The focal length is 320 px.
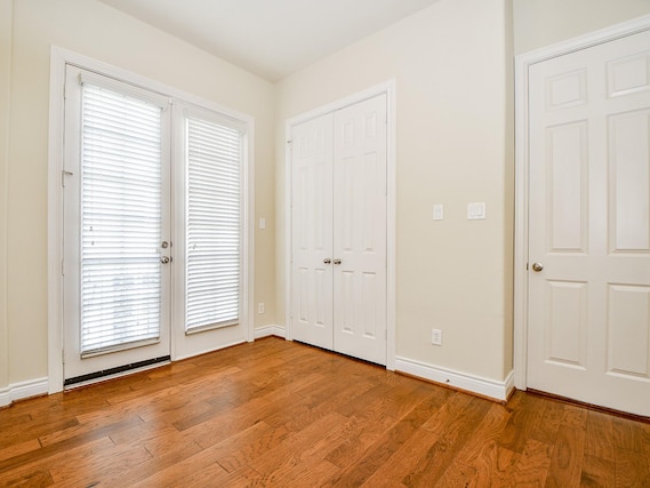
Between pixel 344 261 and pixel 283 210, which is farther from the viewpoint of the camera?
pixel 283 210

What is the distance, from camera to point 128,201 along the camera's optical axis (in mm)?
2600

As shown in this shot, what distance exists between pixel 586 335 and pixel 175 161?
11.3ft

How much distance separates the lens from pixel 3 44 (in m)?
2.02

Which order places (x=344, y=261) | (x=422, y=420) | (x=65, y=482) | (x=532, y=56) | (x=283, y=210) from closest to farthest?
(x=65, y=482) → (x=422, y=420) → (x=532, y=56) → (x=344, y=261) → (x=283, y=210)

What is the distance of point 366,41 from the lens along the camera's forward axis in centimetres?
299

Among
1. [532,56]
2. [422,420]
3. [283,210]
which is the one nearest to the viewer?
[422,420]

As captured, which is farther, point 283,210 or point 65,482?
point 283,210

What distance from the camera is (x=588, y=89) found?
2.23 m

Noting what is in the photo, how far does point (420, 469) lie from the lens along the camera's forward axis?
5.21ft

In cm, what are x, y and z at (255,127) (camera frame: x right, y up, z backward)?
(-79, 130, -360)

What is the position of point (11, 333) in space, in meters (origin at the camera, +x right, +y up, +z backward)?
(-2.10, -0.60, -2.09)

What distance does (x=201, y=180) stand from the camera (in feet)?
10.2

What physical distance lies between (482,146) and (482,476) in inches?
78.4

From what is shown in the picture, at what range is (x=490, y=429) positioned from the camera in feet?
6.37

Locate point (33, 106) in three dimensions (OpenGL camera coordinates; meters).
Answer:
(-2.02, 0.95, -2.17)

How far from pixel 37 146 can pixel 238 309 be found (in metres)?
2.16

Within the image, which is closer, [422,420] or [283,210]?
[422,420]

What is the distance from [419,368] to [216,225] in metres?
2.29

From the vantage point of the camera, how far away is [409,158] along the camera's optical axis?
2715 mm

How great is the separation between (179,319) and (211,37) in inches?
103

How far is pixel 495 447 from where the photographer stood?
5.80 feet

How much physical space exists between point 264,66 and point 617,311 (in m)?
3.67
